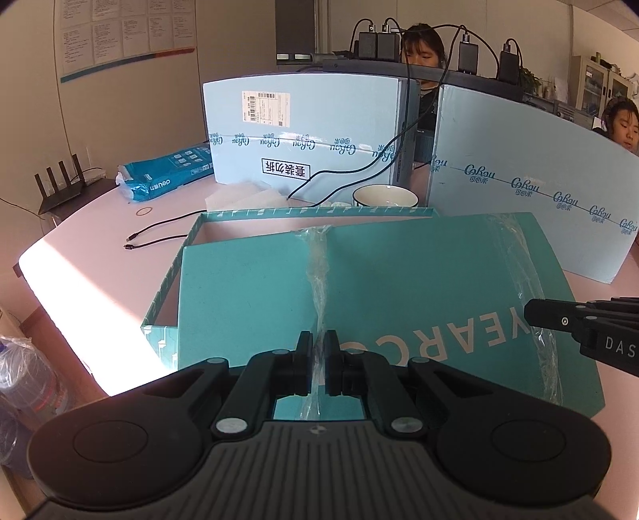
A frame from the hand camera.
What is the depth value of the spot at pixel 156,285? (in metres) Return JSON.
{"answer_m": 0.433}
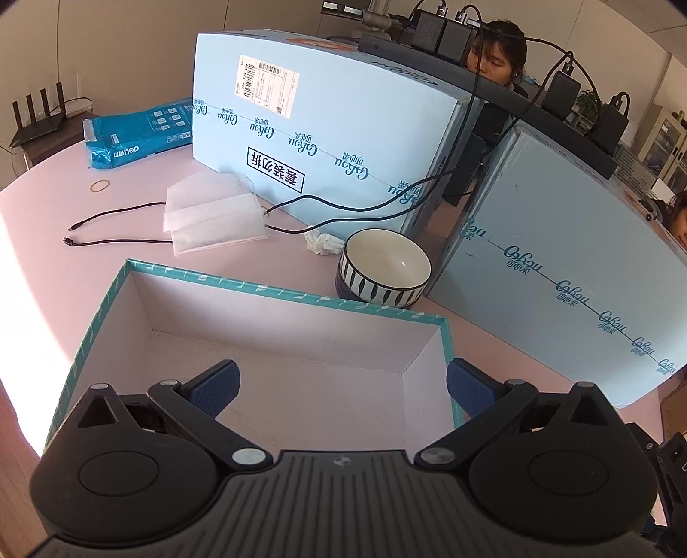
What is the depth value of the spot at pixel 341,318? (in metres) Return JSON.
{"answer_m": 0.290}
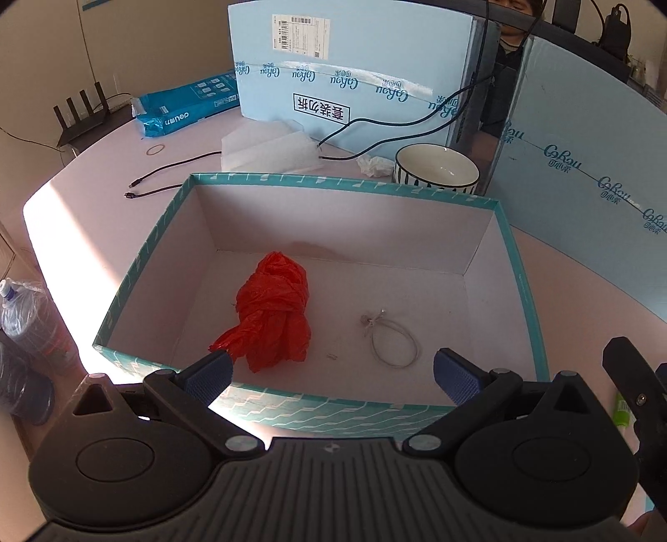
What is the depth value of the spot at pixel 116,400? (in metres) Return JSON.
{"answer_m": 0.067}
